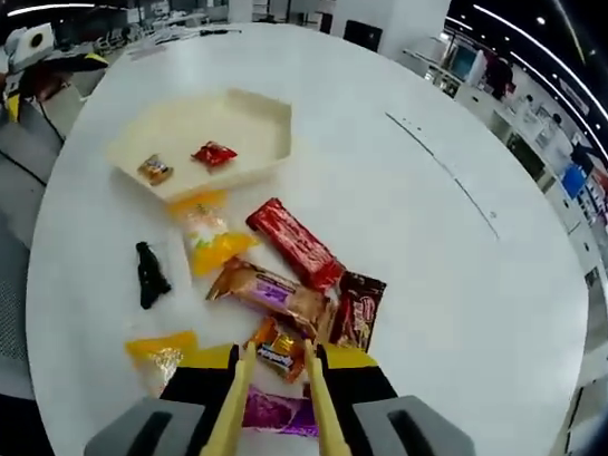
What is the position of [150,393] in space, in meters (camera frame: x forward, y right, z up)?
(0.102, -0.100, -0.109)

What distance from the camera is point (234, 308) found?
0.152 metres

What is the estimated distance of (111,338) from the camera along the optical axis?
0.115 metres

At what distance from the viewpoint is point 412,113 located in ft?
1.435

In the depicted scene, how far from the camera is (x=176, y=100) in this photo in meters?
0.259

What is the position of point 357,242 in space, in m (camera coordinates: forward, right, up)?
(0.205, 0.047, -0.012)

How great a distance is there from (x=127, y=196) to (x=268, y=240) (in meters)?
0.154

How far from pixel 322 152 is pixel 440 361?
0.252m

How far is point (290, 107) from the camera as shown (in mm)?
261

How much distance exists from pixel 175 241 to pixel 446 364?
0.255 meters

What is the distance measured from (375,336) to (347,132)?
0.878ft

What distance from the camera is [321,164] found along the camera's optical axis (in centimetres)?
25.8

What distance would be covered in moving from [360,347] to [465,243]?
0.195 meters

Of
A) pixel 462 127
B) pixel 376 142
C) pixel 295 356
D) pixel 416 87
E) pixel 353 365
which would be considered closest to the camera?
pixel 353 365

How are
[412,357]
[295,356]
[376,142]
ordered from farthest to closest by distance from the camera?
[376,142] > [412,357] > [295,356]

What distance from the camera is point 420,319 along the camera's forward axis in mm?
172

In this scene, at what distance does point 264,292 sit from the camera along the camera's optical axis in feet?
0.472

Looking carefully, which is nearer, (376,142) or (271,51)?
(376,142)

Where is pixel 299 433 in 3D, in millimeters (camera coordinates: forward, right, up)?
(95, 1, -114)

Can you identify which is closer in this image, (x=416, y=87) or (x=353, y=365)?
(x=353, y=365)

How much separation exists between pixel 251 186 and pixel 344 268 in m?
0.115

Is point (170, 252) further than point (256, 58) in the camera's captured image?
No

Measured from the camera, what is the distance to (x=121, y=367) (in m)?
0.106
